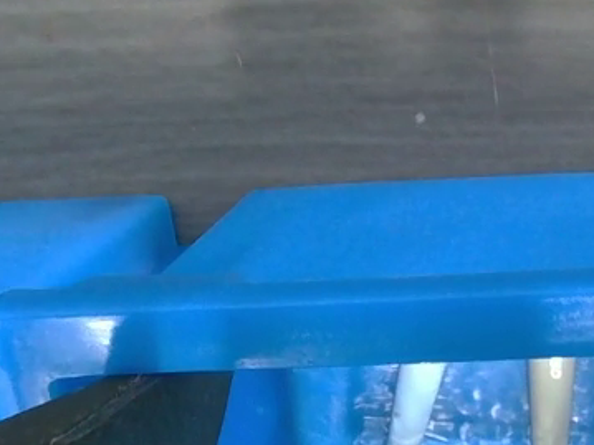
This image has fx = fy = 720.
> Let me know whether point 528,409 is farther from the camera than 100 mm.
Yes.
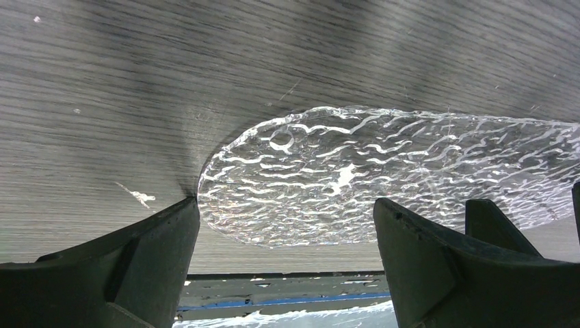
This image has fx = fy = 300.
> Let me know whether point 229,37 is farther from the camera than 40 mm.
Yes.
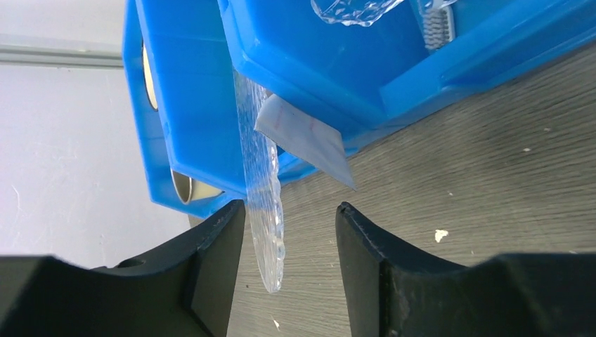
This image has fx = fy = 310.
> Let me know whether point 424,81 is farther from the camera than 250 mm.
No.
